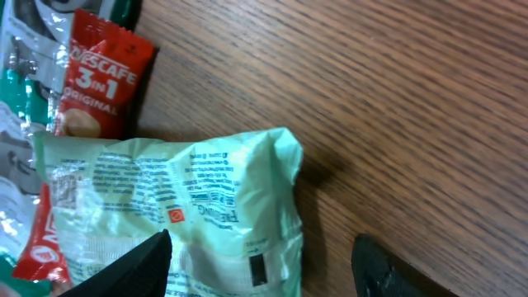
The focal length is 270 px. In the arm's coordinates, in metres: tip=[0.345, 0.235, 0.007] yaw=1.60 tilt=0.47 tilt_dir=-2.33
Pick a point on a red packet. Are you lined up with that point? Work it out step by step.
Red packet: at (110, 54)
Spot straight below the gripper: (260, 246)
Error right in the picture ≈ -0.074 m
Error up in the picture ≈ 0.073 m
Picture right, in the arm's axes = (cos(yaw), sin(yaw)) = (cos(1.60), sin(1.60)) = (-0.029, 1.000)
Picture up, in the arm's axes = (-sin(yaw), cos(yaw)) = (-1.000, -0.029)
Move = error right * picture right + error up * picture up = -0.074 * (-0.029, 1.000) + 0.073 * (-1.000, -0.029) = (-0.071, -0.076) m
Goal = tip + move = (0.345, 0.235) + (-0.071, -0.076) = (0.274, 0.159) m
Distance to move = sqrt((-0.071)^2 + (-0.076)^2) = 0.104 m
Lined up (within 0.02 m)? 0.104 >= 0.02, so no
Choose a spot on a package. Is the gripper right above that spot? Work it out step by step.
Package: at (204, 190)
Spot straight below the gripper: (260, 246)
Error right in the picture ≈ -0.013 m
Error up in the picture ≈ 0.023 m
Picture right, in the arm's axes = (cos(yaw), sin(yaw)) = (cos(1.60), sin(1.60)) = (-0.029, 1.000)
Picture up, in the arm's axes = (-sin(yaw), cos(yaw)) = (-1.000, -0.029)
Move = error right * picture right + error up * picture up = -0.013 * (-0.029, 1.000) + 0.023 * (-1.000, -0.029) = (-0.023, -0.014) m
Goal = tip + move = (0.345, 0.235) + (-0.023, -0.014) = (0.322, 0.221) m
Distance to move = sqrt((-0.023)^2 + (-0.014)^2) = 0.027 m
Lined up (within 0.02 m)? 0.027 >= 0.02, so no
